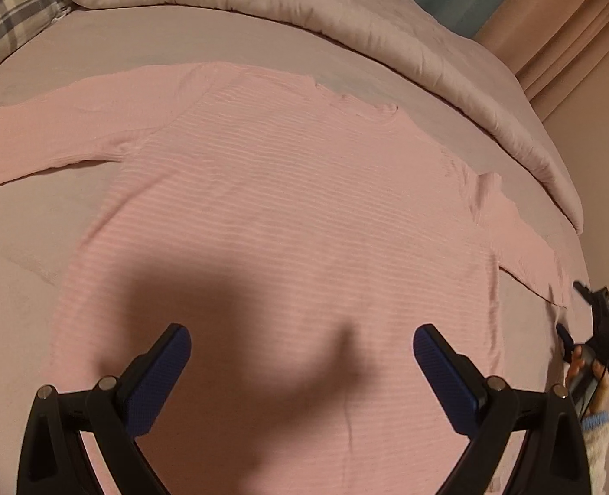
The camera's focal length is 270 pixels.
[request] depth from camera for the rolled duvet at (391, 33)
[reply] Approx. 13.4 in.
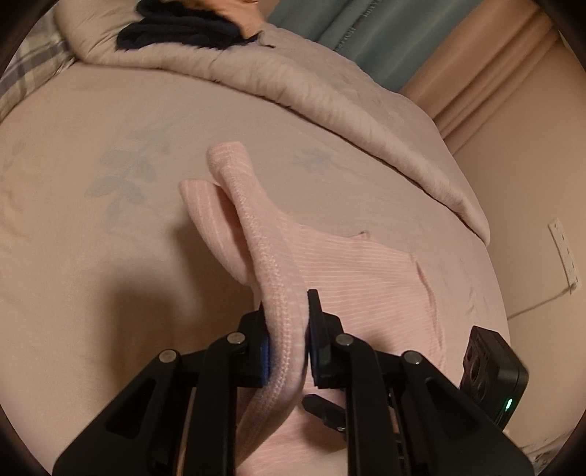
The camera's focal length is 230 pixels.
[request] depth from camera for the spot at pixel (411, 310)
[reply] Approx. 11.3 in.
